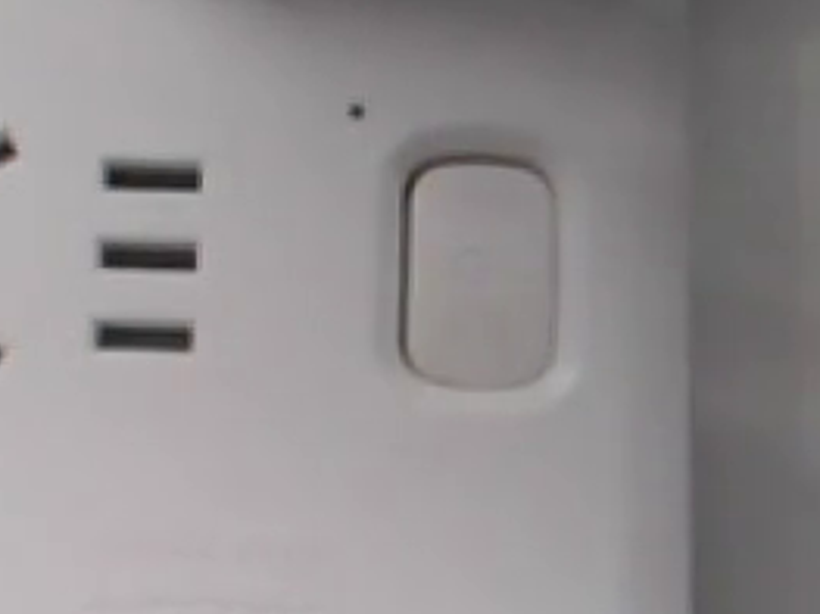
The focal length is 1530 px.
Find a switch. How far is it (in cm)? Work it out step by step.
Pixel: (478, 216)
Opposite edges: (480, 160), (480, 391)
Span in pixels = 391 - 160 = 231 px
Real span: about 1.7 cm
Distance = focal length * real span / span in pixels = 1530 * 1.7 / 231 = 11.3 cm
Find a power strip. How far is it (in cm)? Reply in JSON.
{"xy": [219, 546], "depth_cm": 11.0}
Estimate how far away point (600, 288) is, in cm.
11.3
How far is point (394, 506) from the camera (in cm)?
11.0
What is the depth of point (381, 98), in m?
0.12
